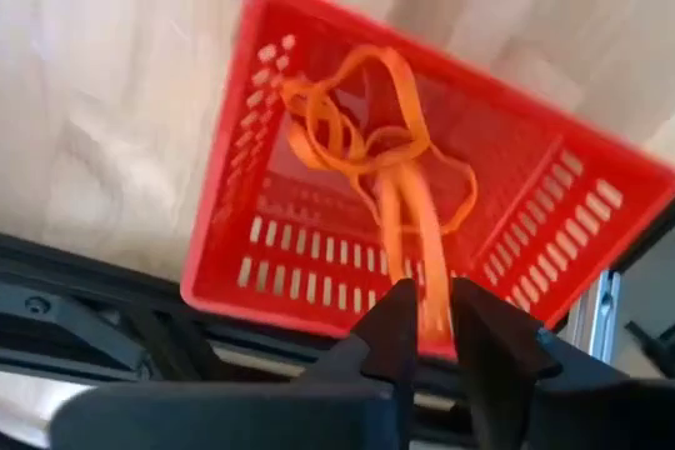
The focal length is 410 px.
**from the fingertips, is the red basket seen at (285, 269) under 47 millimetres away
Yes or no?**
No

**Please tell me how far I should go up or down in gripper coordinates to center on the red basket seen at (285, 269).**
Down: 21 millimetres

